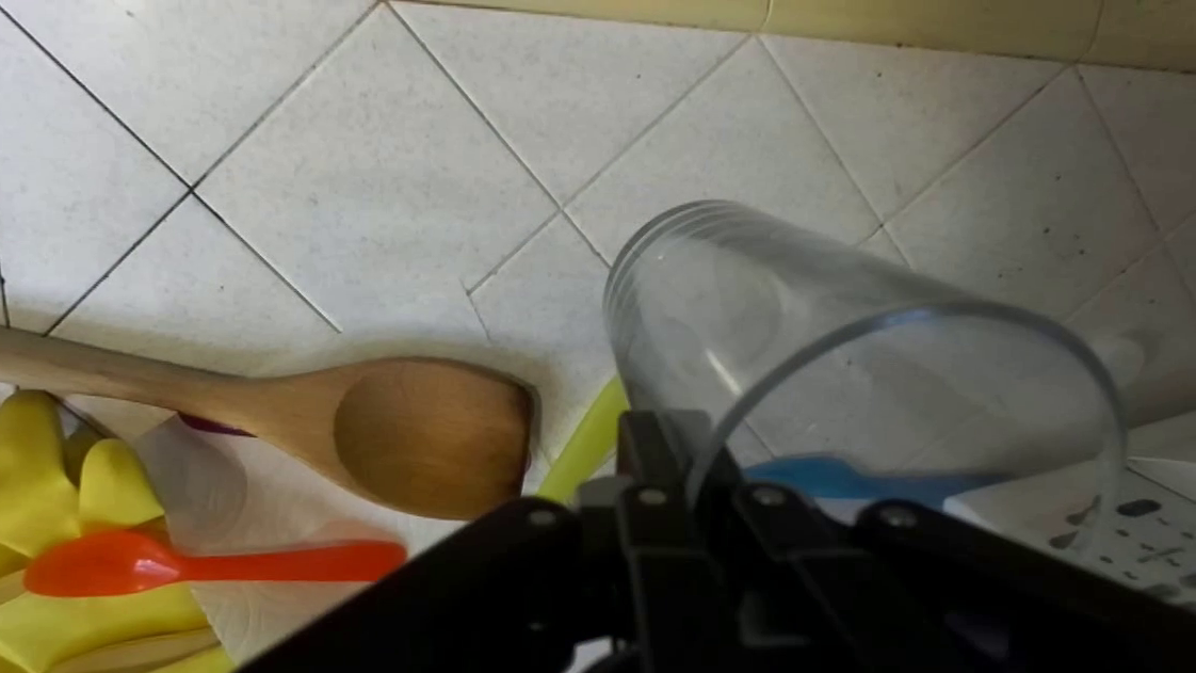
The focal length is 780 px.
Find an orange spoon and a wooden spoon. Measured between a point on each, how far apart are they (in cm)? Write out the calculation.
Orange spoon: pixel (216, 566), depth ≈ 33.3 cm
Wooden spoon: pixel (429, 436), depth ≈ 34.6 cm
Offset in the image plane ≈ 10.4 cm
Depth offset = 34.6 − 33.3 = 1.3 cm
Straight-line distance = √(offset in the image plane² + depth offset²) = √(10.4² + 1.3²) = 10.5 cm
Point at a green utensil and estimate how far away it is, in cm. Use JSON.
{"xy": [588, 444], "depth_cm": 37.4}
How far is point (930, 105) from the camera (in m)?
0.35
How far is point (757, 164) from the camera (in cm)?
34.8
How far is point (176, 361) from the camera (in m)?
0.34
